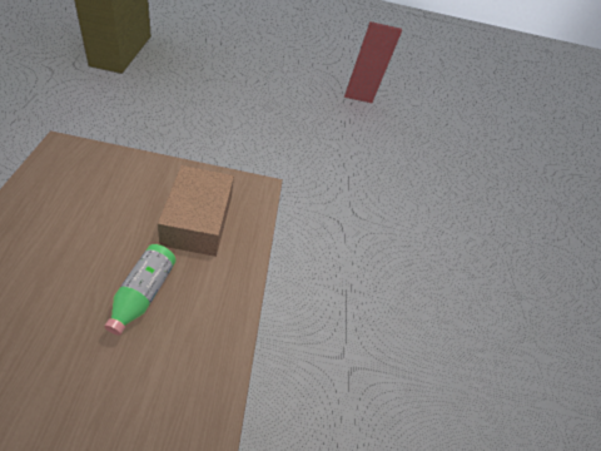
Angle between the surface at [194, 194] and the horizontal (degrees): 0 degrees
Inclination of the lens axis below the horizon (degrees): 48 degrees
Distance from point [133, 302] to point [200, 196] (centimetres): 25.8 centimeters
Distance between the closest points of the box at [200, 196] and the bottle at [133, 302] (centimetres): 3.5 centimeters
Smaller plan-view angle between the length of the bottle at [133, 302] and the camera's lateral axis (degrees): 75 degrees
